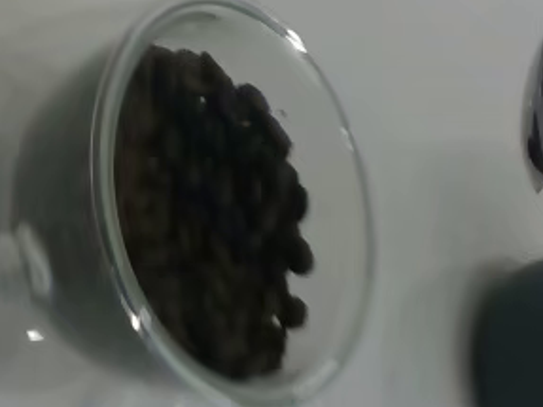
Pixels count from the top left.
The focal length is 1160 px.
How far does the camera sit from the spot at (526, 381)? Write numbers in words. seventeen inches
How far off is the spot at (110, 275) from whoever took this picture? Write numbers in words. nine inches
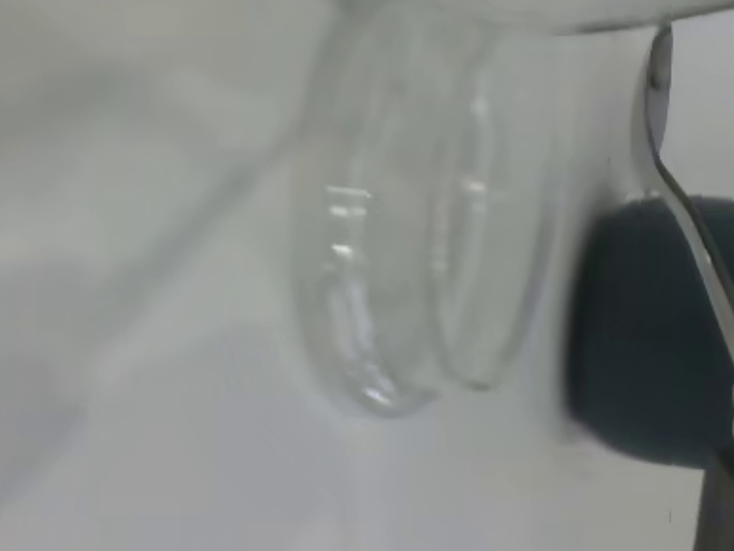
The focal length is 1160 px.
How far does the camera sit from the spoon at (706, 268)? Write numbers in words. fifteen inches
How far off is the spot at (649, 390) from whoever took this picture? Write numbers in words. fifteen inches
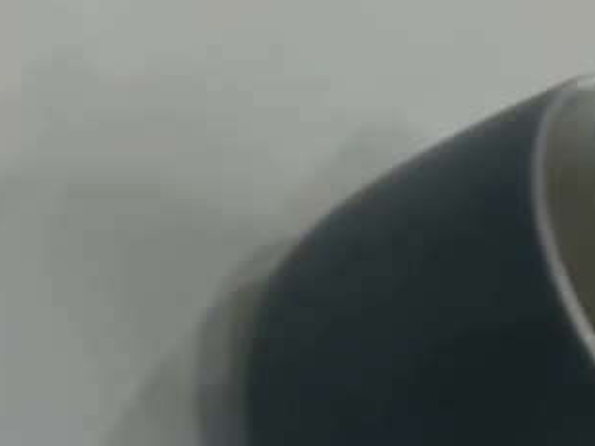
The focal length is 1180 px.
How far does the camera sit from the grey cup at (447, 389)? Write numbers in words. eight inches
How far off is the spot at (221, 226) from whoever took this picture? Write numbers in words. eleven inches
